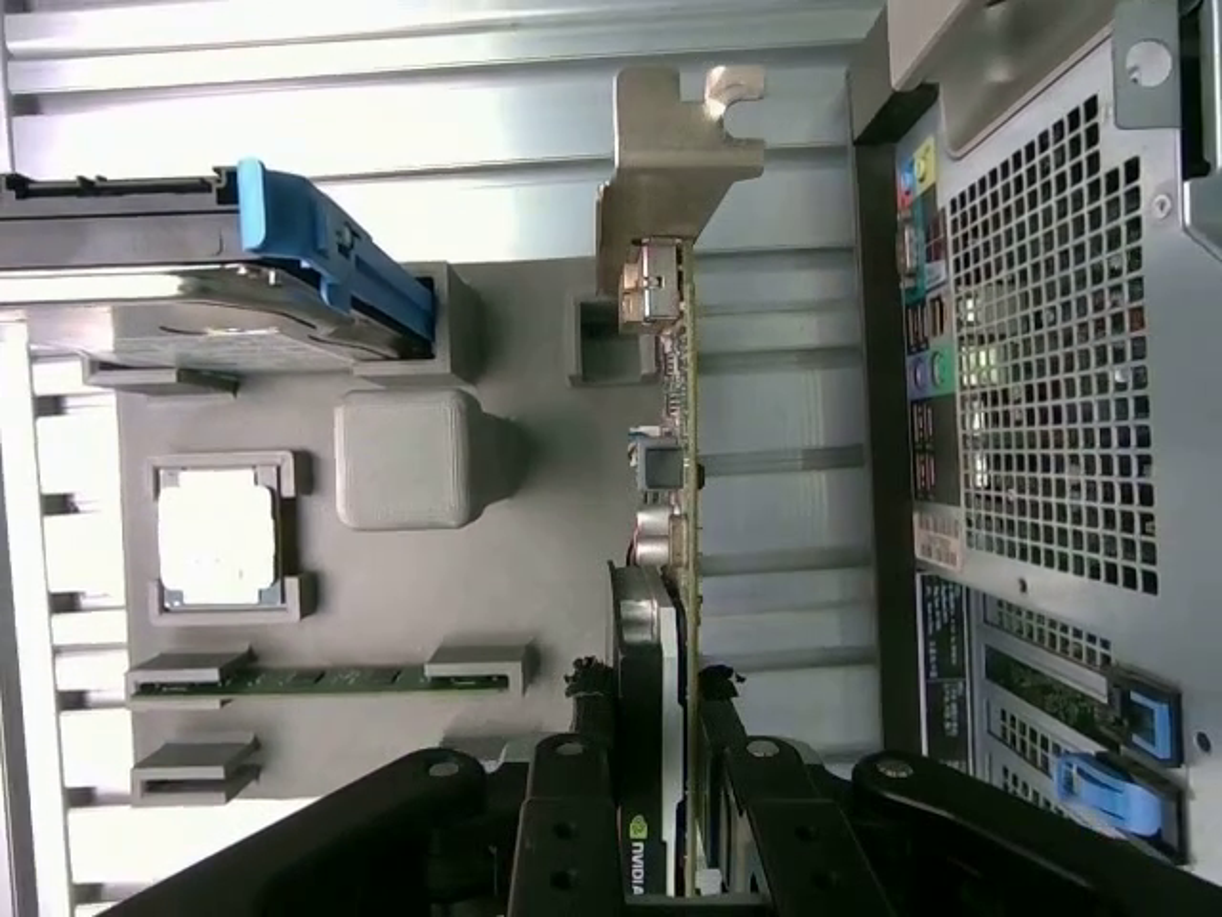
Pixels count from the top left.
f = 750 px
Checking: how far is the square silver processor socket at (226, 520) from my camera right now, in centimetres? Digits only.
27.9
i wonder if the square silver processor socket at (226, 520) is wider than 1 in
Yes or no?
Yes
